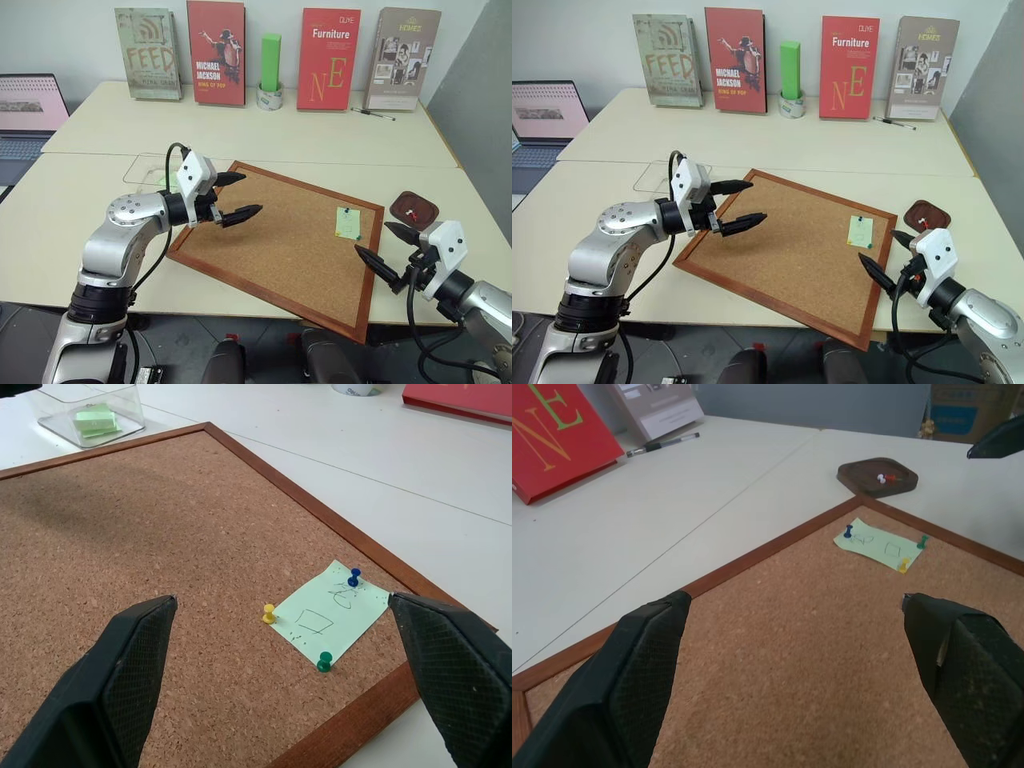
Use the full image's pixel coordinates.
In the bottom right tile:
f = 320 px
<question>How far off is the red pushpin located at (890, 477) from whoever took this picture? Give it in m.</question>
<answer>0.407 meters.</answer>
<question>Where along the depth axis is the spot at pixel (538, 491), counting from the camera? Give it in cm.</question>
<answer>43.6 centimeters.</answer>
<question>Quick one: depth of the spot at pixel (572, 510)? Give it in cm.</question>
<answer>42.1 centimeters.</answer>
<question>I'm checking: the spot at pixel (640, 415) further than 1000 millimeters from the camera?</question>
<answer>No.</answer>
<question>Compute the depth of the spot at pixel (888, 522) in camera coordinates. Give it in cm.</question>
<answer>34.4 centimeters.</answer>
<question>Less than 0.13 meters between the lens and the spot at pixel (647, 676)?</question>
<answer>Yes.</answer>
